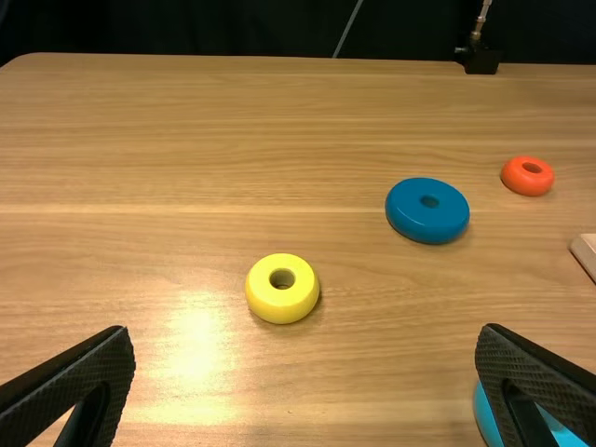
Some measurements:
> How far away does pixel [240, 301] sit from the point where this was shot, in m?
0.243
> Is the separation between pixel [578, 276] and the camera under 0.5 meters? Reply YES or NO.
YES
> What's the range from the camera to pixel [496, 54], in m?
0.521
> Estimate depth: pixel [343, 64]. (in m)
0.549
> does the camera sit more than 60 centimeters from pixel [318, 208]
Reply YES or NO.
NO
